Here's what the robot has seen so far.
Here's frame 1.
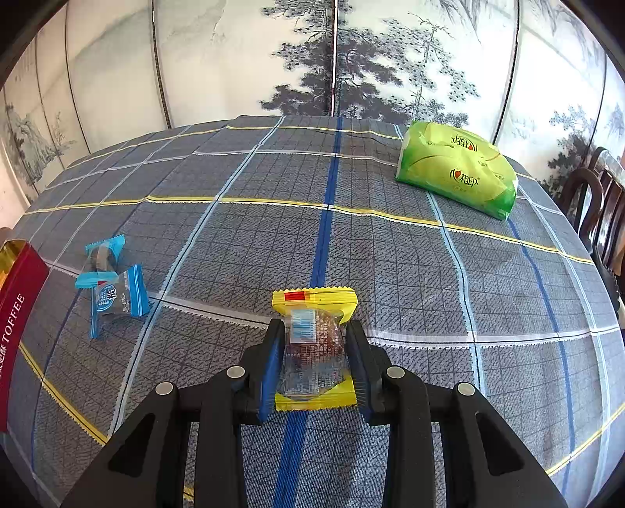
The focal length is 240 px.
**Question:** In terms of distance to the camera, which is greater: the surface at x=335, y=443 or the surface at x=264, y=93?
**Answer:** surface at x=264, y=93

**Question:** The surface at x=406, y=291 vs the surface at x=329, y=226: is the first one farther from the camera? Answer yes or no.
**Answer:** No.

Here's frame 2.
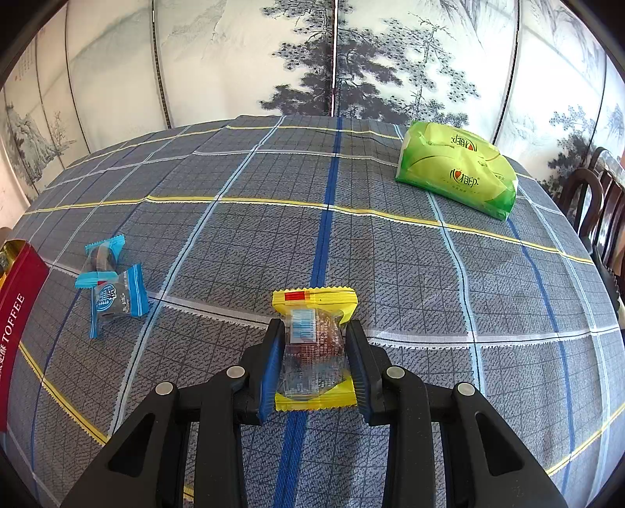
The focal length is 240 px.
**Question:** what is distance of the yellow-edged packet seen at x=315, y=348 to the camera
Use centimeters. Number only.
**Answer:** 10.0

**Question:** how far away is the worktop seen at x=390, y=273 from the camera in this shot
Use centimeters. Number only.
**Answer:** 15.5

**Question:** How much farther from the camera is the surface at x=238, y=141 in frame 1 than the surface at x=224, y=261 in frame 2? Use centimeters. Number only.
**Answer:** 14.7

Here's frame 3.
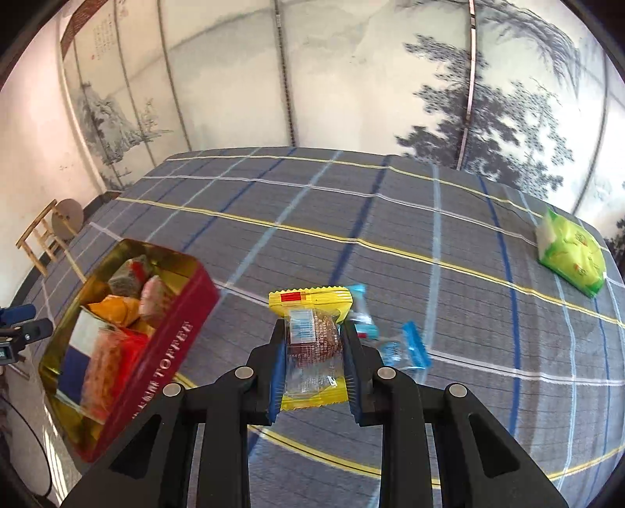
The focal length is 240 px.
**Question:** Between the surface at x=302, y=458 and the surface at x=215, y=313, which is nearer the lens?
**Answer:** surface at x=302, y=458

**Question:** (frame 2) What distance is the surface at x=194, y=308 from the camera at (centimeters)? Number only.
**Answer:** 13.6

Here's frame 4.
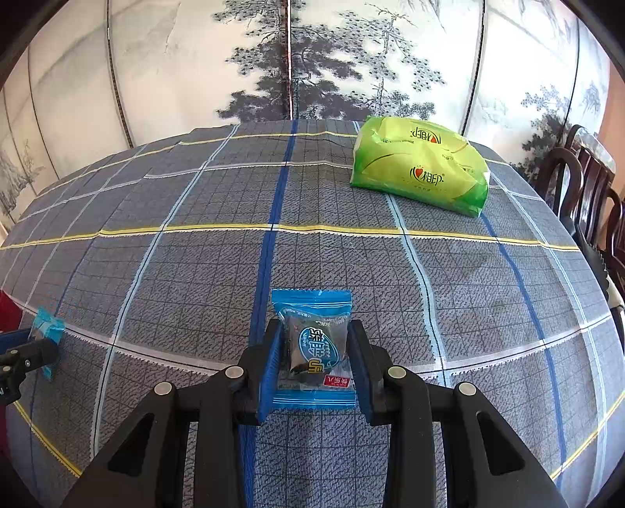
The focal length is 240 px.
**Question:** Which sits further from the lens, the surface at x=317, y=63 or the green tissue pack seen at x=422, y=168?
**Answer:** surface at x=317, y=63

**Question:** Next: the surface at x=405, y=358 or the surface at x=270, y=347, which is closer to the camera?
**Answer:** surface at x=270, y=347

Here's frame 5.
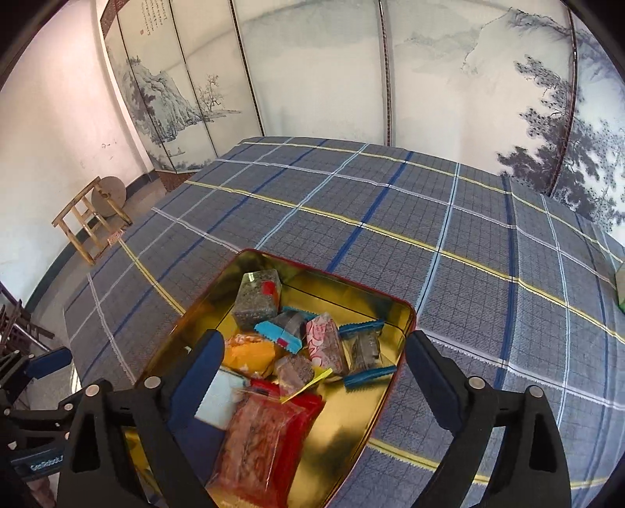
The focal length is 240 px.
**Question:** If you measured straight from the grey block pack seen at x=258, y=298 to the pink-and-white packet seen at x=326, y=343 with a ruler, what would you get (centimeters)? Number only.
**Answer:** 7.3

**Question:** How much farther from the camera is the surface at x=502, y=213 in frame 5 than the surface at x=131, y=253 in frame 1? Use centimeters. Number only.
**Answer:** 12.3

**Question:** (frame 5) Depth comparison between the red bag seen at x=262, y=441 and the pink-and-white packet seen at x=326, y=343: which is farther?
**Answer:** pink-and-white packet

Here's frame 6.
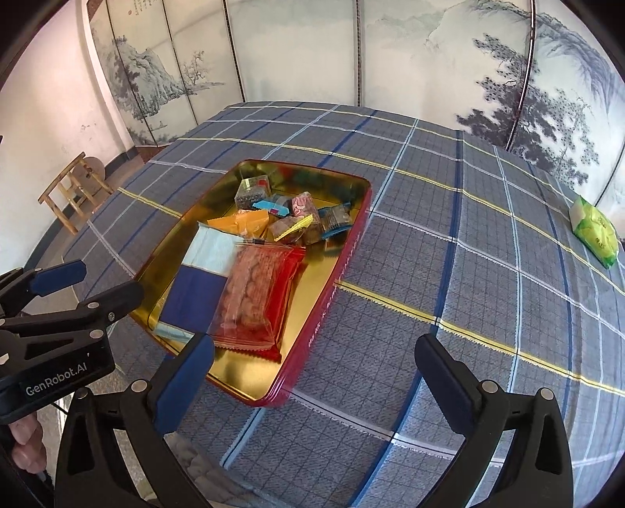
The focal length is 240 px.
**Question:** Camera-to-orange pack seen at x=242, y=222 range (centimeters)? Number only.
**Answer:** 24.1

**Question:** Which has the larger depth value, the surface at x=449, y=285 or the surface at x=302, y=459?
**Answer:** surface at x=449, y=285

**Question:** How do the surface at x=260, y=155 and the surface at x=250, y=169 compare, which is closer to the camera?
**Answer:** surface at x=250, y=169

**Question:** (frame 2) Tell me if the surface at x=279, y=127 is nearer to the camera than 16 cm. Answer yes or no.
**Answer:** No.

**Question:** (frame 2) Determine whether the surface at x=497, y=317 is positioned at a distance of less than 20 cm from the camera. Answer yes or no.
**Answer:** Yes.

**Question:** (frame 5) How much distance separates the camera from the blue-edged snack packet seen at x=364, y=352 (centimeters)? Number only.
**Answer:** 17.6

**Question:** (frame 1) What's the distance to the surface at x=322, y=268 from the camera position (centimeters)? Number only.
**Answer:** 15.8

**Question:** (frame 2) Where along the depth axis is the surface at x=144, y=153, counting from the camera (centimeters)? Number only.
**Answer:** 32.8

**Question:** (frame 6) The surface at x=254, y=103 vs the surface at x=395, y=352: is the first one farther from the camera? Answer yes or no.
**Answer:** Yes.

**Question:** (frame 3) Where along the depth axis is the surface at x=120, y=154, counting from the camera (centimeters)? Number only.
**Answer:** 106.9

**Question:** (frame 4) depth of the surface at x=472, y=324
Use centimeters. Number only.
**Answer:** 12.9

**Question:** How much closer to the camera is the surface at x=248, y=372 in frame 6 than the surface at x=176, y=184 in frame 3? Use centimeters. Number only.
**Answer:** 27.6

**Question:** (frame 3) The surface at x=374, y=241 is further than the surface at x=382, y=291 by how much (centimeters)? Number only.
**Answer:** 4.7

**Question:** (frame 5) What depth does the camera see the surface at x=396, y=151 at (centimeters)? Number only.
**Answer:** 45.1

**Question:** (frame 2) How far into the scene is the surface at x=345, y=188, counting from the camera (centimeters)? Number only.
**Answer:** 22.0

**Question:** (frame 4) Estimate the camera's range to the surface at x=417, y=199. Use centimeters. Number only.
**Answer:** 20.4

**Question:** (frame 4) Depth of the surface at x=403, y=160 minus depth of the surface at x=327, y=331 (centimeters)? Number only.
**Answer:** 7.4

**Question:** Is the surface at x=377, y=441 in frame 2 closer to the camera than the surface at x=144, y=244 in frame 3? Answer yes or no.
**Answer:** Yes.

